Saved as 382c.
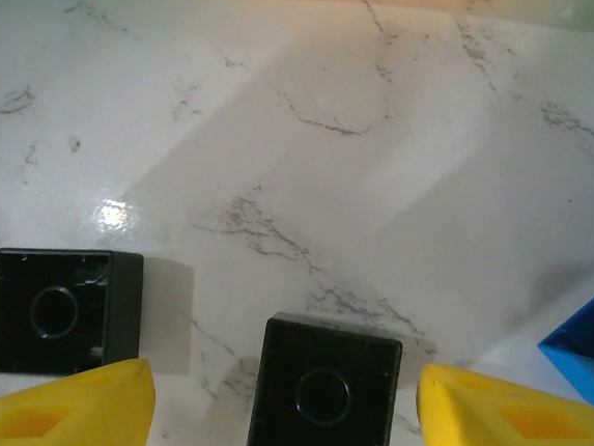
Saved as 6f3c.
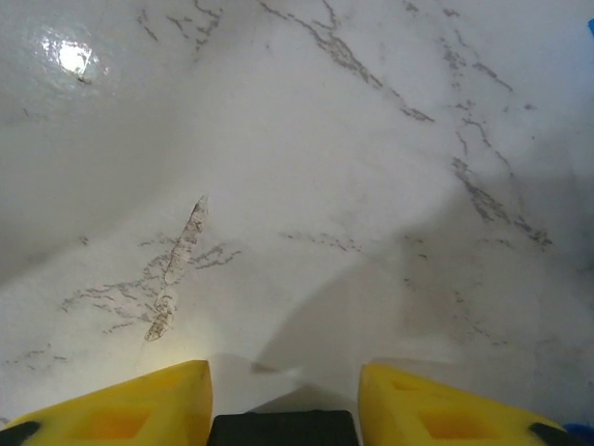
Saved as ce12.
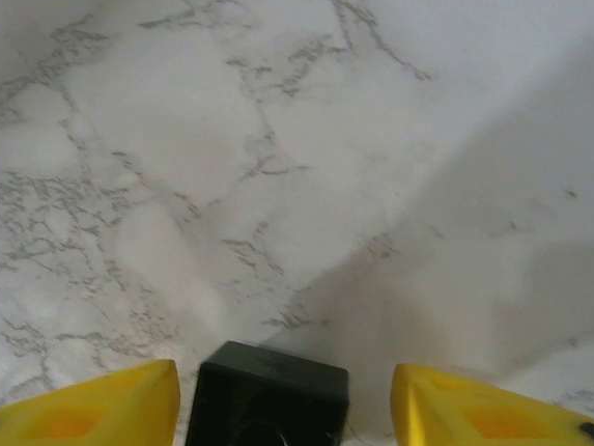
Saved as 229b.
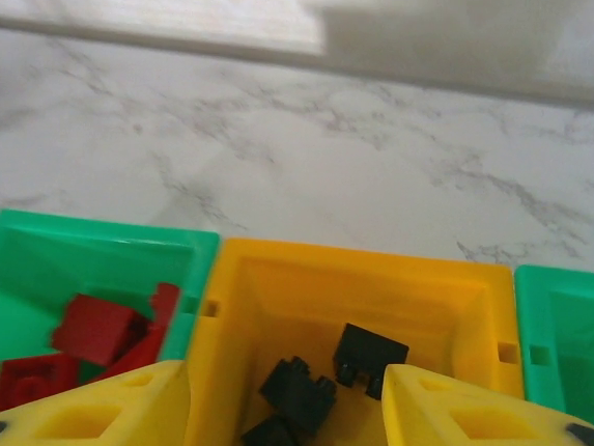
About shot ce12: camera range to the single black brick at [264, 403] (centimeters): 8
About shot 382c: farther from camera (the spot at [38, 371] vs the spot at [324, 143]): spot at [324, 143]
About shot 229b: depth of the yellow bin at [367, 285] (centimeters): 18
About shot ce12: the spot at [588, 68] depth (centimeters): 10
